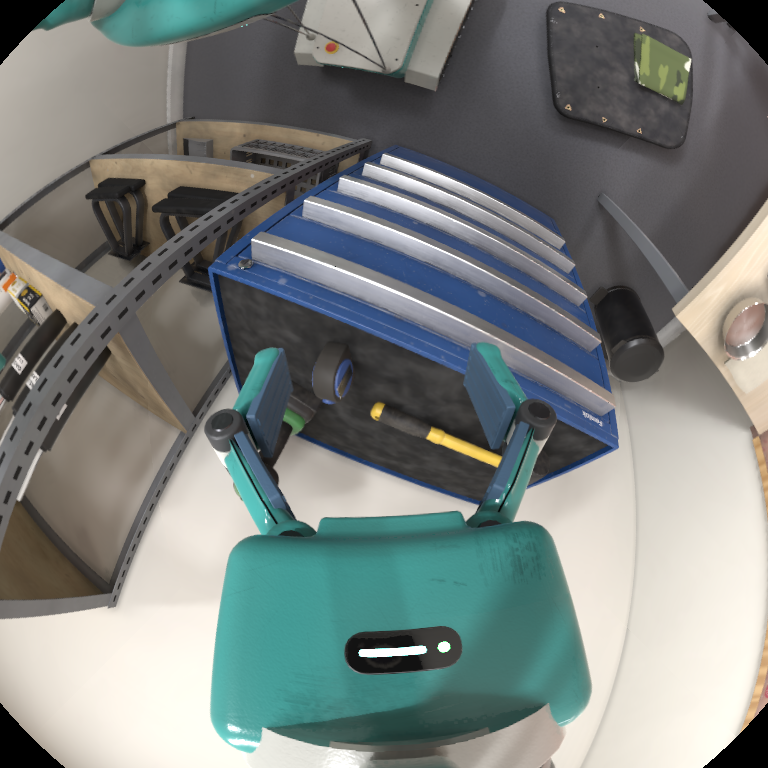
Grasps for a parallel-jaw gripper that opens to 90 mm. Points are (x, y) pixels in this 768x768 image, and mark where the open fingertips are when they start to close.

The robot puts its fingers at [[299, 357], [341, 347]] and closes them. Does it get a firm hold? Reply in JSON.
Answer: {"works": false, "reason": "slips"}

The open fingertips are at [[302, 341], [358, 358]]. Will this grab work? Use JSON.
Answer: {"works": false, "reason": "misses"}

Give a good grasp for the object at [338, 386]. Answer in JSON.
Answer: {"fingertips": [[306, 364], [359, 381]]}

